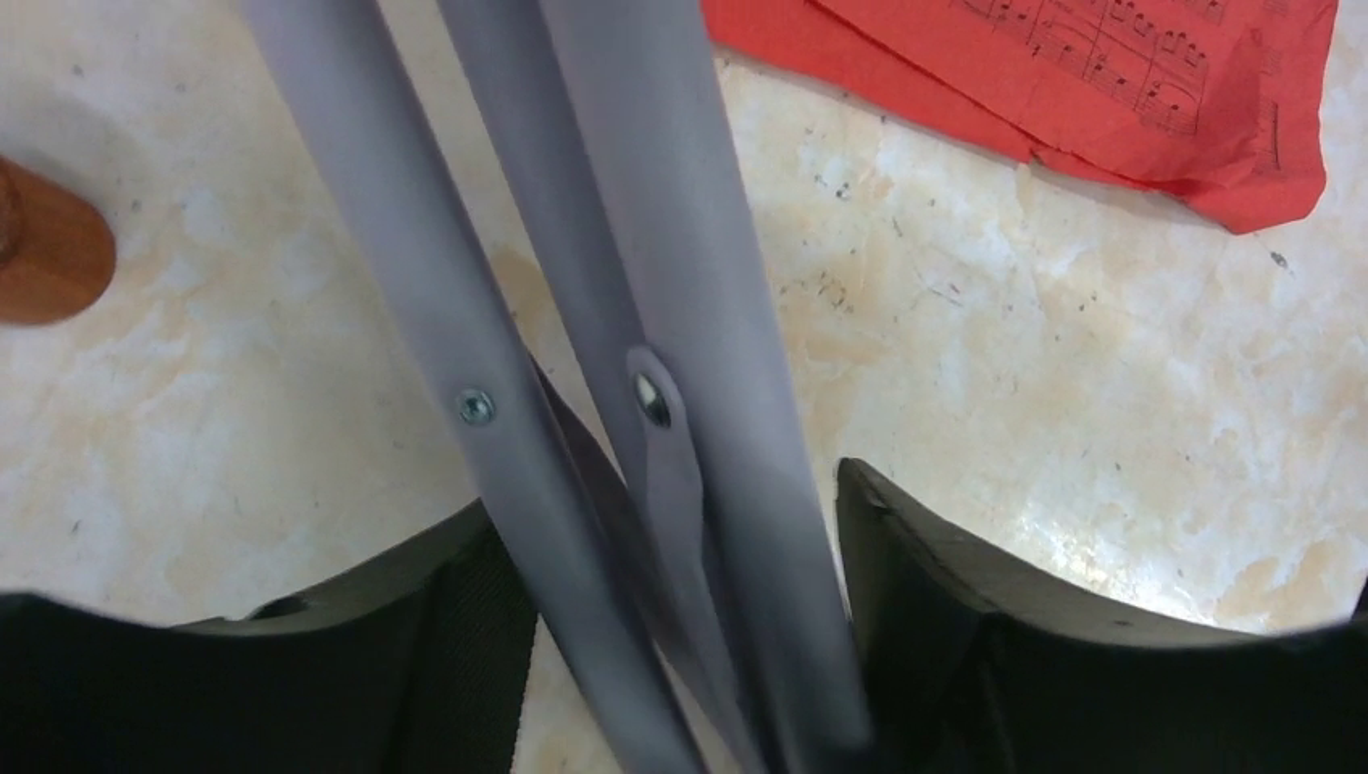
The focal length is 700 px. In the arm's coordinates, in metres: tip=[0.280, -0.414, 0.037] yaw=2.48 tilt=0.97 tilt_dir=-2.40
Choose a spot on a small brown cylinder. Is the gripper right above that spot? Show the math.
Small brown cylinder: at (54, 229)
Going straight down, the gripper lands at: (695, 477)
Gap right in the image ≈ -0.117 m
Gap up in the image ≈ 0.044 m
Image right, in the arm's axes = (cos(yaw), sin(yaw)) = (cos(2.48), sin(2.48)) = (-0.789, 0.614)
Image up, in the arm's axes = (-sin(yaw), cos(yaw)) = (-0.614, -0.789)
Move = gap right * image right + gap up * image up = -0.117 * (-0.789, 0.614) + 0.044 * (-0.614, -0.789) = (0.065, -0.107) m
New position = tip + move = (0.280, -0.414) + (0.065, -0.107) = (0.345, -0.521) m
Length of the move = sqrt(0.065^2 + (-0.107)^2) = 0.125 m
Lined up (within 0.02 m)? 0.125 >= 0.02, so no
